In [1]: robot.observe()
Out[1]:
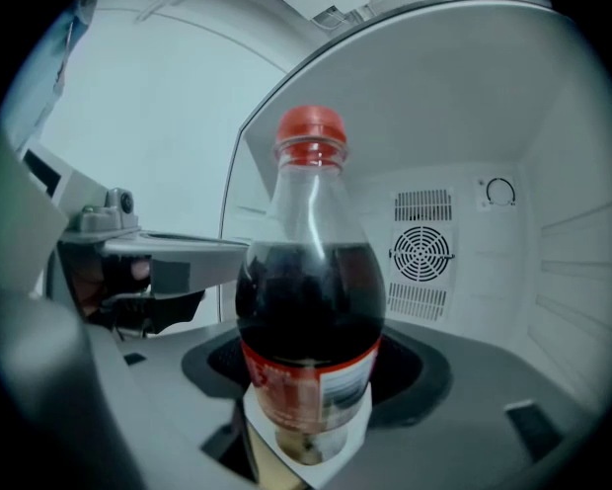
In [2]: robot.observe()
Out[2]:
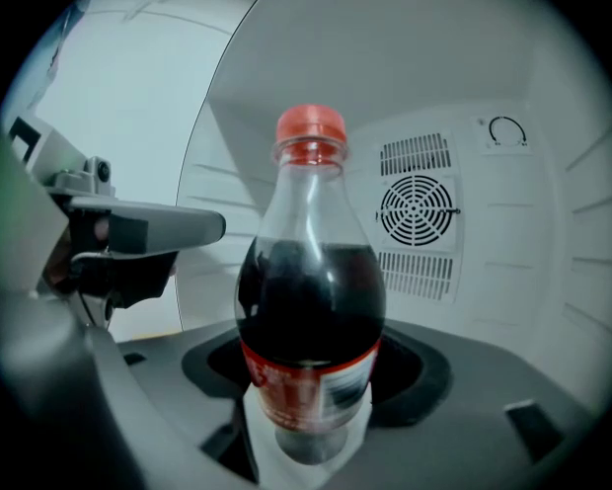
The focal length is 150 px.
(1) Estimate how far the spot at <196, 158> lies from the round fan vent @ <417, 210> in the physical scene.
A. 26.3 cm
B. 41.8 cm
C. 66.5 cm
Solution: A
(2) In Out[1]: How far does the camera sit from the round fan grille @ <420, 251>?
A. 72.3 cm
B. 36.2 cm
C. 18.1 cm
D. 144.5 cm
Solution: C
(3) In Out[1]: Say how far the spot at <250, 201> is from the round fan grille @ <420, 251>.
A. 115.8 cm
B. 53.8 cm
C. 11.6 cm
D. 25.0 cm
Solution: D
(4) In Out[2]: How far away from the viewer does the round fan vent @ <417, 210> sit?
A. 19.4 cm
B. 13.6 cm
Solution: B
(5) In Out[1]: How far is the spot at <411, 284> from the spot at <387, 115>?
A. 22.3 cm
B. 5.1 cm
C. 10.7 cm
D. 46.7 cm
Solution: A
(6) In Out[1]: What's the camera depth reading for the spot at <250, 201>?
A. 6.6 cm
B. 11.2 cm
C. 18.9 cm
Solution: C
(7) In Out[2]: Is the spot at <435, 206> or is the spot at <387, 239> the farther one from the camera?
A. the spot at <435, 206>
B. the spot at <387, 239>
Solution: B
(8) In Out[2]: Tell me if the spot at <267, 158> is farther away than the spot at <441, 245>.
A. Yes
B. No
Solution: A
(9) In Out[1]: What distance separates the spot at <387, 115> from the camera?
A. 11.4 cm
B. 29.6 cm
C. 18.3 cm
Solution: A
